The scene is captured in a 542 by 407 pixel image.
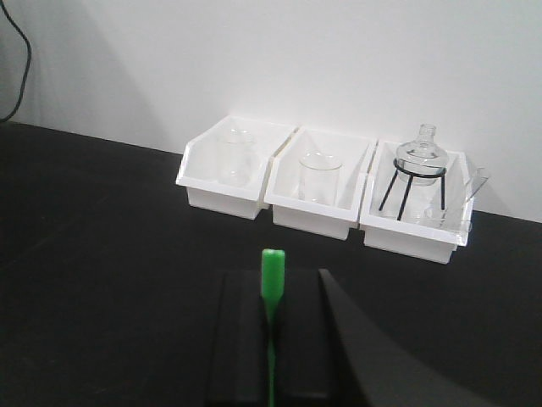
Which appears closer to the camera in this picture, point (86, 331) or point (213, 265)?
point (86, 331)

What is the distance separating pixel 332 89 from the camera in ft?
2.65

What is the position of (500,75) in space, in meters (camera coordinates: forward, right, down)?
(0.709, 0.389, -0.194)

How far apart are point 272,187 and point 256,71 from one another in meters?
0.28

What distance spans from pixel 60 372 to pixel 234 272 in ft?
1.42

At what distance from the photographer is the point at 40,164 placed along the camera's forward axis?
89.2 centimetres

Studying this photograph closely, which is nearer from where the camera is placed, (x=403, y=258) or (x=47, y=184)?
(x=403, y=258)

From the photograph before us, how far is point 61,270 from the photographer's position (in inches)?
23.41

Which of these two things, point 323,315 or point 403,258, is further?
point 403,258

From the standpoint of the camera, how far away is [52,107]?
1.05 meters

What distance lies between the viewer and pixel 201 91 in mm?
898

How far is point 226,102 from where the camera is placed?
2.926 ft

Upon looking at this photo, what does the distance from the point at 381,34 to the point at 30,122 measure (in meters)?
0.89

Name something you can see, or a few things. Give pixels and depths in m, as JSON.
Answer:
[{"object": "green spoon", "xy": [272, 292], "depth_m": 0.104}]

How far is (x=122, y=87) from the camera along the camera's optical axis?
95.7cm

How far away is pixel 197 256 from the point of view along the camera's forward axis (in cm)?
63.9

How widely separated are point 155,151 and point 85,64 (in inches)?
9.77

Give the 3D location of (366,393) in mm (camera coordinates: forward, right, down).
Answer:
(65, 15, 32)
